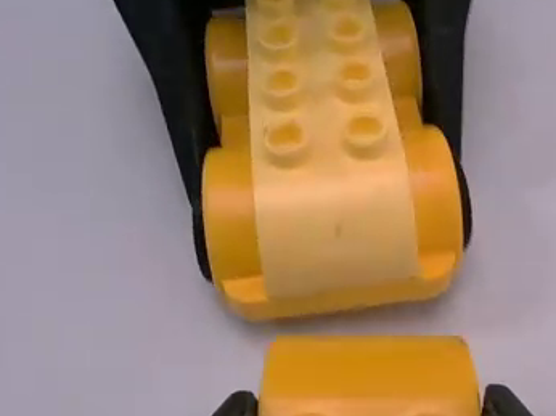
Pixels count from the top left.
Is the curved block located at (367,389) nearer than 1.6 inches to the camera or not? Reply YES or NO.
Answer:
NO.
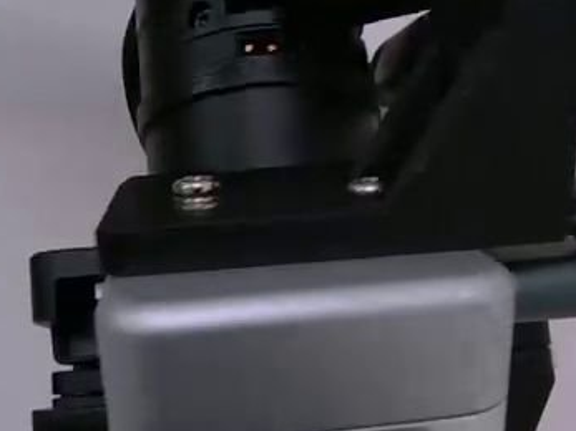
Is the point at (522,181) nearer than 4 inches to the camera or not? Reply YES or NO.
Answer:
YES.
